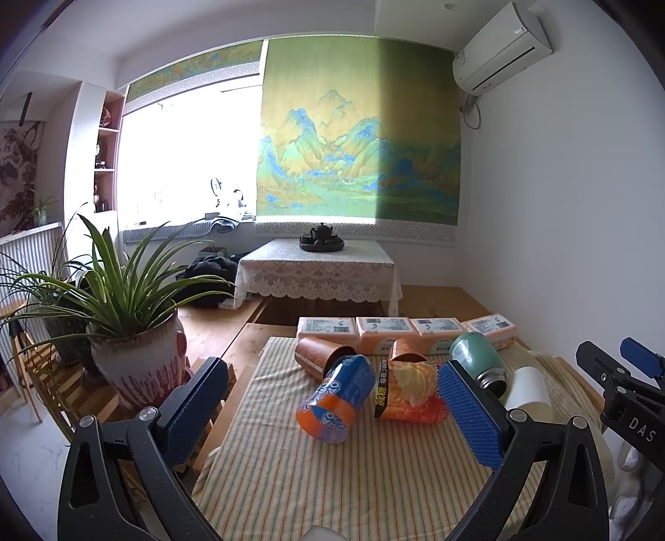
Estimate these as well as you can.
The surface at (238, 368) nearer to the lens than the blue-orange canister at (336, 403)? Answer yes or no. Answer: No
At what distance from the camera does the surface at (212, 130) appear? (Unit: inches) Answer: ~85.4 inches
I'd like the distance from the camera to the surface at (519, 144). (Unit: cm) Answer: ~98.5 centimeters
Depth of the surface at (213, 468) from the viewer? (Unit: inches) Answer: ~8.4 inches
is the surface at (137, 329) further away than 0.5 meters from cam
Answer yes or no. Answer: No
